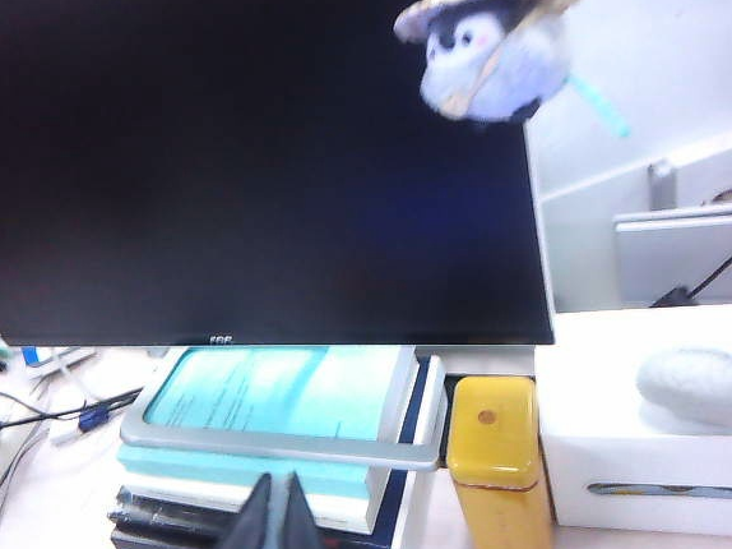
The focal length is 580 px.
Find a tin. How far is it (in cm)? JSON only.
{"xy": [497, 462], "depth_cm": 38.9}
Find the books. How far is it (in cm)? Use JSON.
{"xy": [287, 393], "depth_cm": 54.7}
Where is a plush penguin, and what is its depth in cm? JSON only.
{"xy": [492, 44], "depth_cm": 22.6}
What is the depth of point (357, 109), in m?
0.320
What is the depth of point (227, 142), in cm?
36.0
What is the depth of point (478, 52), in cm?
23.1
